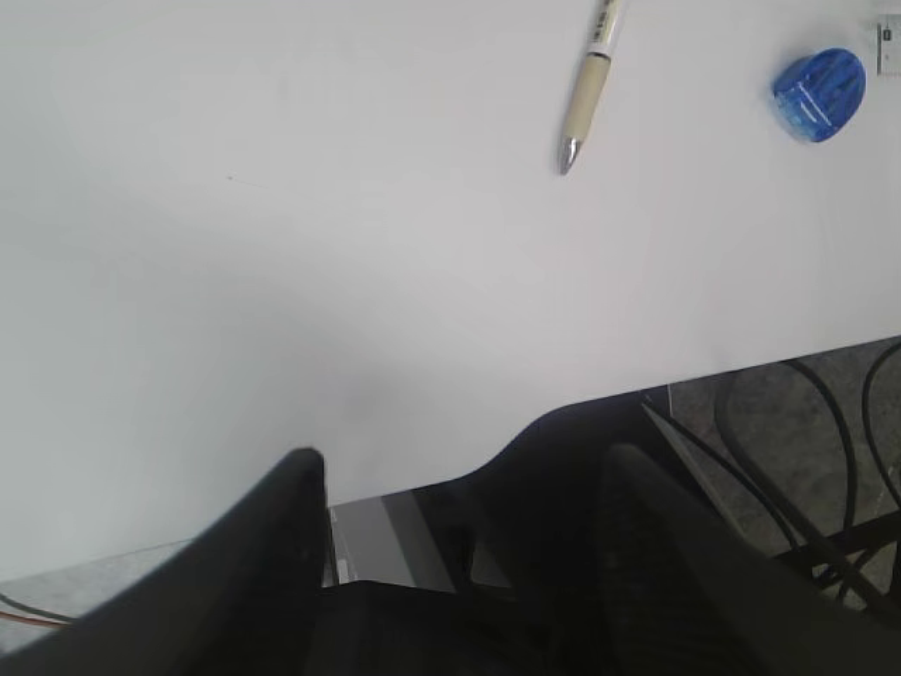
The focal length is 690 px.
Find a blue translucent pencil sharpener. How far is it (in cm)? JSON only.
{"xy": [821, 90], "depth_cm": 33.5}
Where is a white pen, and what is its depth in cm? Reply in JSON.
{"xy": [596, 66], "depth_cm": 31.5}
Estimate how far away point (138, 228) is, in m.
0.288
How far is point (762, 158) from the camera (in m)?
0.349
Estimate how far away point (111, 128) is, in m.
0.282
